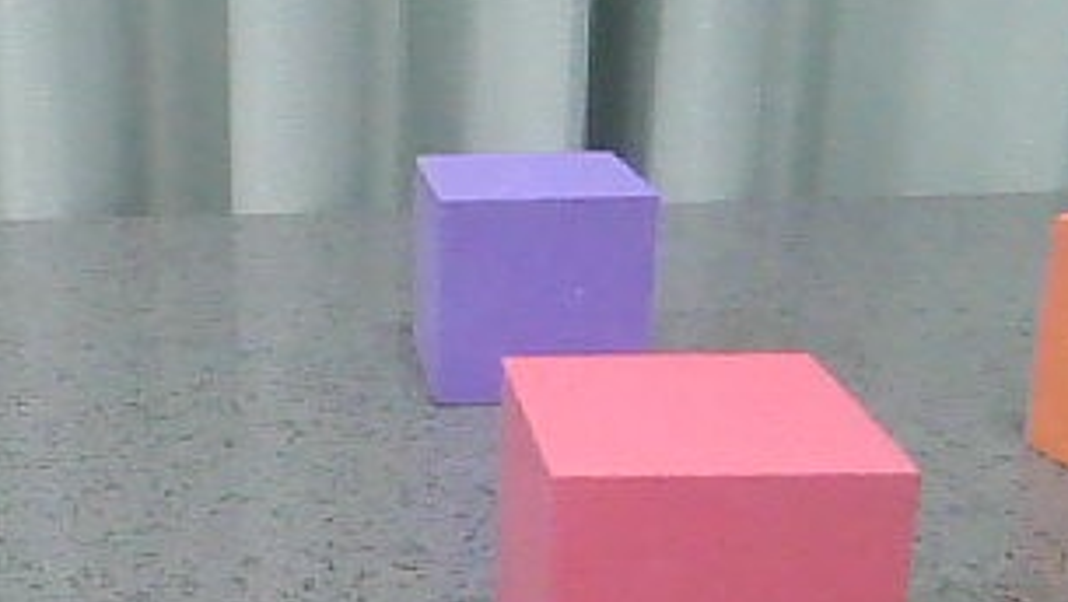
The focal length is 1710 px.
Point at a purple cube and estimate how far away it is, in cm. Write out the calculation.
Pixel: (537, 246)
Edge pixels: (418, 276), (653, 276)
Span in pixels = 653 - 418 = 235 px
Actual span: about 6.4 cm
Depth = focal length * actual span / span in pixels = 1710 * 6.4 / 235 = 46.6 cm
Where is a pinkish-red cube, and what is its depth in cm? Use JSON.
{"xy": [709, 509], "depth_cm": 27.9}
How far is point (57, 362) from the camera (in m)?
0.524
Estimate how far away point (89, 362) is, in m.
0.523
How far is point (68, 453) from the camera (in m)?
0.452
